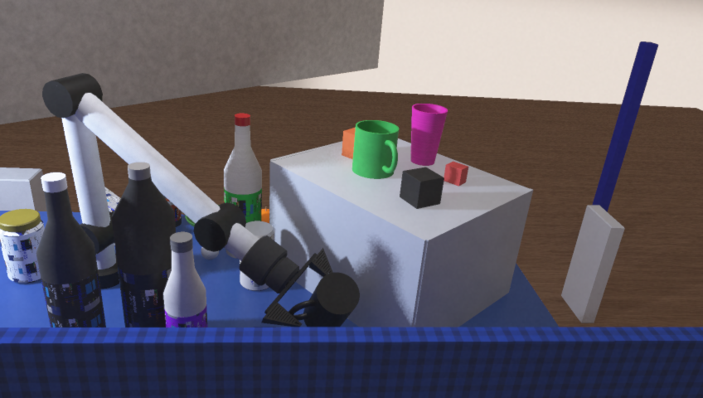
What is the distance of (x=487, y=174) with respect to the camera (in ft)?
3.529

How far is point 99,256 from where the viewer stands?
3.329 ft

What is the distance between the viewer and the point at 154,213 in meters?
0.791

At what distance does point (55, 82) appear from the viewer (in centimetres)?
87.1

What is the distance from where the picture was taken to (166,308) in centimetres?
80.0

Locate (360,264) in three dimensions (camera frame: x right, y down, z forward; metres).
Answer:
(0.015, 0.111, 0.940)

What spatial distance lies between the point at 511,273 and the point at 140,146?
72.7cm

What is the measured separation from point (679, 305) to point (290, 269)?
226.6cm

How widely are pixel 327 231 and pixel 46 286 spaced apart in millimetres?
445

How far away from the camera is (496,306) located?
1.075 metres

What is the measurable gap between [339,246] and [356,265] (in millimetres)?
48

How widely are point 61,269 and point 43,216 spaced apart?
0.567 meters

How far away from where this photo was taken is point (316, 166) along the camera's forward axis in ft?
3.439

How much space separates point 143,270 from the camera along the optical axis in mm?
811

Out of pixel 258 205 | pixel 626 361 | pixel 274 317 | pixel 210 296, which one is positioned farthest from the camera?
pixel 258 205

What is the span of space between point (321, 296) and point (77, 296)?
1.169 feet

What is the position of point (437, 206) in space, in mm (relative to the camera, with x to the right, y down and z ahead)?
(145, 12, 929)

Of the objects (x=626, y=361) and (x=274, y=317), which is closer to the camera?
(x=626, y=361)

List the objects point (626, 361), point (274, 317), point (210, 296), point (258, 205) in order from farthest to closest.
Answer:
point (258, 205)
point (210, 296)
point (274, 317)
point (626, 361)

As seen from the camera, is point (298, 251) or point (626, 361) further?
point (298, 251)

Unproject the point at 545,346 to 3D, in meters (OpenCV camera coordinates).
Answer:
(0.177, 0.134, 0.501)

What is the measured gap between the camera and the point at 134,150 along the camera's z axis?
0.897m

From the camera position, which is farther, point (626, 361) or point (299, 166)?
point (299, 166)
